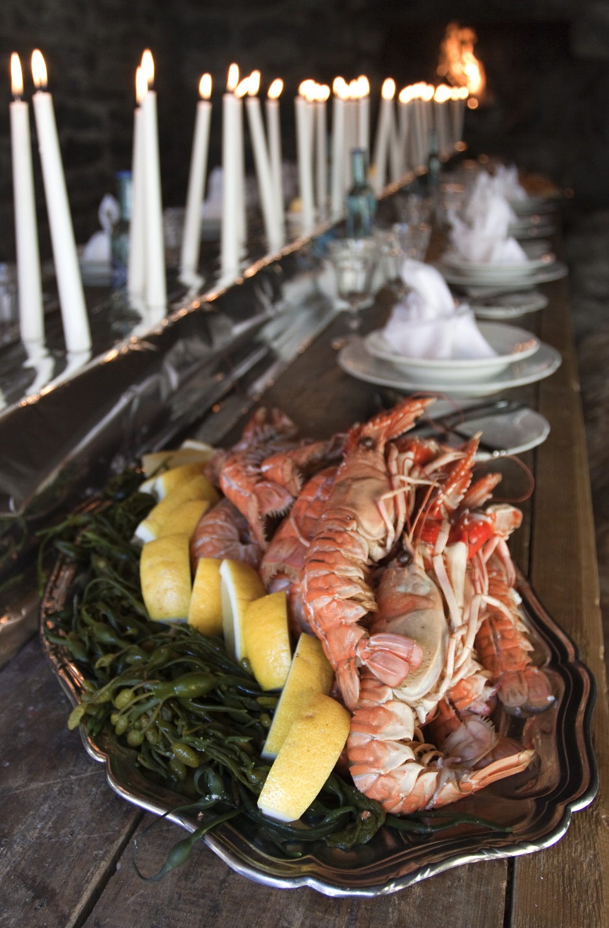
Question: Find the bigger object: the white dinner plate at <485, 388> or the shallow white bowl at <460, 367>. Reply in plain English.
Answer: the white dinner plate

Question: From end to end, how long is the white taper candle at <60, 216>? Reply in plain English.
Answer: Around 0.33 m, longest side.

Question: How long would the stacked plate at <453, 372> be if I held it up to a ruler? Reply in plain English.
Answer: Looks like 0.27 m.

Question: Planning a pinch grasp: is the white taper candle at <60, 216> narrower than the 0.01 m finger gap?
Answer: no

Question: Check which of the stacked plate at <453, 372> and the silver serving platter is farther from the camera. Reply in plain English.
Answer: The more distant is the stacked plate.

